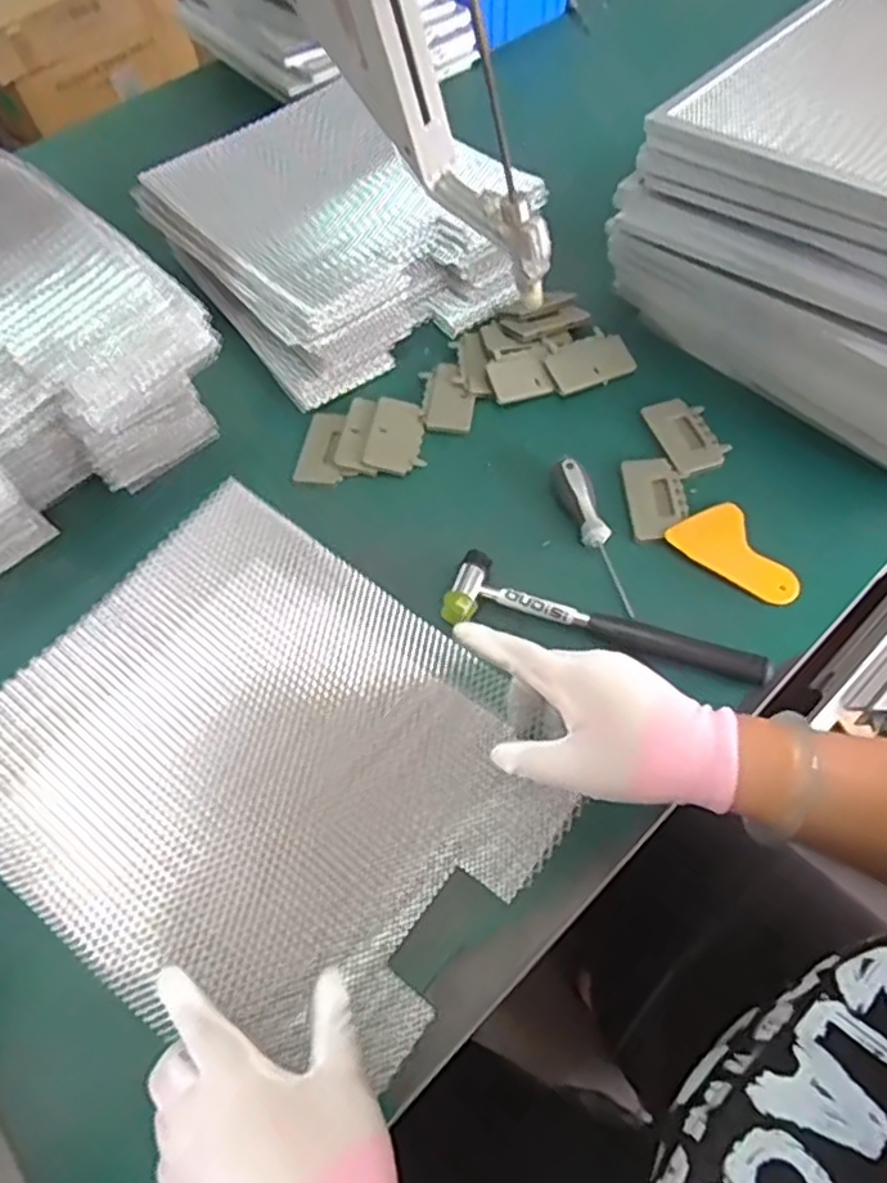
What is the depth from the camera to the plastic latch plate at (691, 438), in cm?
69.5
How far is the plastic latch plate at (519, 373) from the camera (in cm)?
73.9
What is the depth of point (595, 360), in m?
0.734
